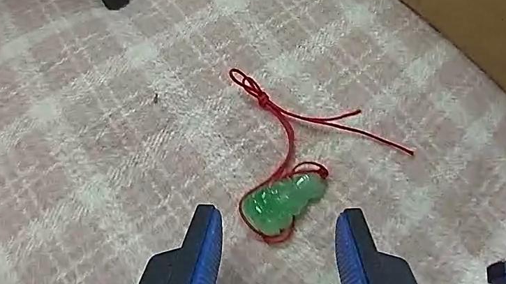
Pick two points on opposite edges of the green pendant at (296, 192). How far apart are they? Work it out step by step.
True size ≈ 3.1 cm
Opposite edges: (250, 223), (321, 176)
Size in the image = √((321 - 250)² + (223 - 176)²) = 85 px
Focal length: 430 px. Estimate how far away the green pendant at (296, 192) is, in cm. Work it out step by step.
Distance = focal length × true size / size in the image = 430 × 3.1 / 85 = 15.7 cm
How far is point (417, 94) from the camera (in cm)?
18.4
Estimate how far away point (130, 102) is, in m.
0.160
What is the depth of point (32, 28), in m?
0.170
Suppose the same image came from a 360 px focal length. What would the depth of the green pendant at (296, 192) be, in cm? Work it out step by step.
Distance = focal length × true size / size in the image = 360 × 3.1 / 85 = 13.1 cm
